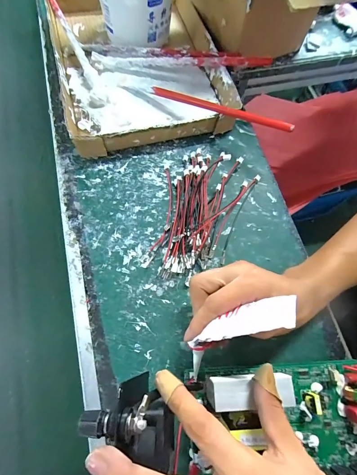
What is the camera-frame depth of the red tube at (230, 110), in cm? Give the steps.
Edges: (152, 89), (293, 129)
True size across the view ~ 19.2 cm
Size in pixels = sqrt((293 - 152)**2 + (129 - 89)**2) = 147 px
Focal length ~ 260 px
Depth = focal length * true size / size in pixels = 260 * 19.2 / 147 = 34.0 cm
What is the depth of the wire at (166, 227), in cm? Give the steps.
Edges: (169, 171), (143, 268)
True size across the view ~ 12.7 cm
Size in pixels = sqrt((169 - 143)**2 + (268 - 171)**2) = 100 px
Depth = focal length * true size / size in pixels = 260 * 12.7 / 100 = 33.0 cm
